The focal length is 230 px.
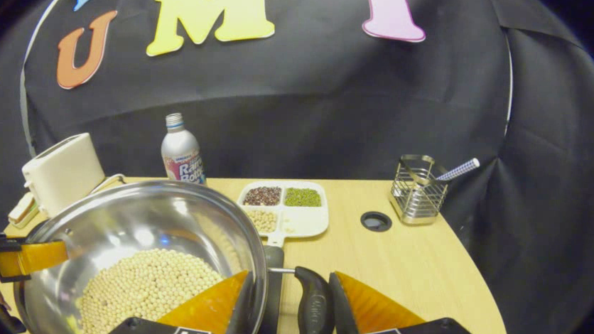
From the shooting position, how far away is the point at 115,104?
1.704ft

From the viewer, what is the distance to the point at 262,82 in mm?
540

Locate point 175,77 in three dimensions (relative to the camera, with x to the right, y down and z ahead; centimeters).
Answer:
(-32.6, -28.6, 51.6)

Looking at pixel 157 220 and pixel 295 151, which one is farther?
pixel 295 151

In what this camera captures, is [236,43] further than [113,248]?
Yes

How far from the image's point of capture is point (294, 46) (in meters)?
0.499

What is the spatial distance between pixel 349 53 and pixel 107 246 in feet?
2.103

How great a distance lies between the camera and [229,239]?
18.7 cm

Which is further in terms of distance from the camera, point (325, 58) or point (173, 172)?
point (325, 58)

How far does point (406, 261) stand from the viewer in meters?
0.273

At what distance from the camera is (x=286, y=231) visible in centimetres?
33.4

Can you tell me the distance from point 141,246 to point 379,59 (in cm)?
64.4

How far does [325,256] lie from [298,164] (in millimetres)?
375

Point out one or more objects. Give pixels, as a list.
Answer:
- wire holder (416, 197)

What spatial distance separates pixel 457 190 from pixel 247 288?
2.583 feet

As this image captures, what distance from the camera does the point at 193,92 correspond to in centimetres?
53.9

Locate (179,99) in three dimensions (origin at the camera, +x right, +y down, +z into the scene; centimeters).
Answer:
(-31.7, -21.9, 54.2)

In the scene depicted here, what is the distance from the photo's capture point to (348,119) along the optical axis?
57.5 centimetres
